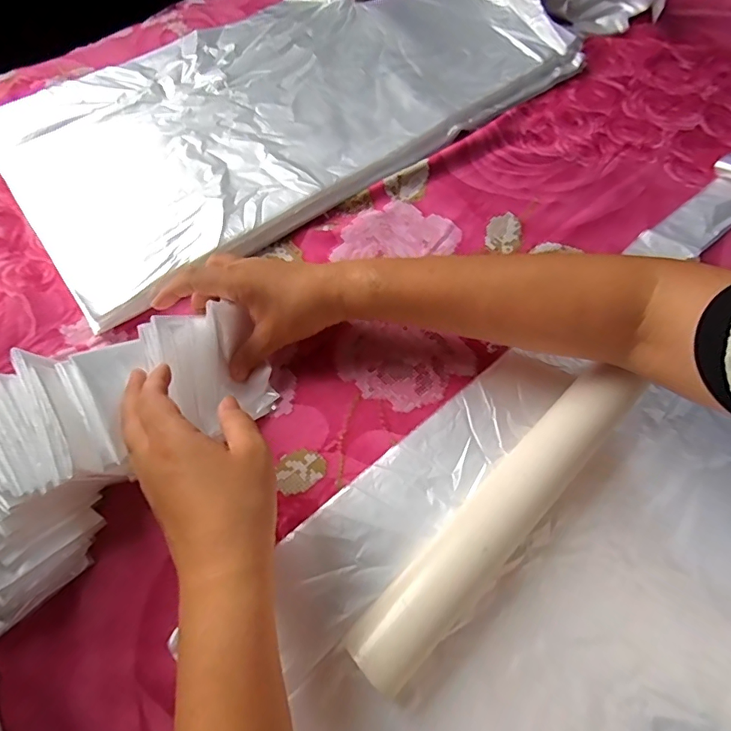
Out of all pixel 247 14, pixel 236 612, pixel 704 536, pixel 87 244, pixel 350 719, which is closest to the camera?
pixel 236 612

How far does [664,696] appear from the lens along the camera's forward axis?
11.38 inches

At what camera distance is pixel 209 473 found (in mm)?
243

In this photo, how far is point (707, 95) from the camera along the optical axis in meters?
0.504

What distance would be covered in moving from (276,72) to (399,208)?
22.8cm

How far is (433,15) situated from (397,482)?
548 mm

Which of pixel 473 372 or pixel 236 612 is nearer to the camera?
pixel 236 612

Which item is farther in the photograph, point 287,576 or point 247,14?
point 247,14

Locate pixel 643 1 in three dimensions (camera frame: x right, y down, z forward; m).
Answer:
(0.328, -0.432, 0.527)

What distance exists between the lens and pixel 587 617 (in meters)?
0.305

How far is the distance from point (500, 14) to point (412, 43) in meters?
0.120

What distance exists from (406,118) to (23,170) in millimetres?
380

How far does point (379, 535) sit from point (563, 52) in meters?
0.546

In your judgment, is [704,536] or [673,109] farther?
[673,109]

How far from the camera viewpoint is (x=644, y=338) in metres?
0.279

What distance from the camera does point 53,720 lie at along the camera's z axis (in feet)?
0.913

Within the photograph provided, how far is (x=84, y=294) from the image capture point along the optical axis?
37.0 centimetres

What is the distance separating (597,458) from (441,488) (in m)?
0.114

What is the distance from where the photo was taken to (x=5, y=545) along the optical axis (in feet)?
0.912

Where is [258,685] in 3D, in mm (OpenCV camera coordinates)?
(-46, 137, 211)

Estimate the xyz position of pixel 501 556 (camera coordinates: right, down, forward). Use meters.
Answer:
(0.080, 0.112, 0.286)

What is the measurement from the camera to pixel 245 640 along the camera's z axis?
0.214 meters

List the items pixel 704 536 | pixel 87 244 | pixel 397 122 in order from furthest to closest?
pixel 397 122, pixel 87 244, pixel 704 536
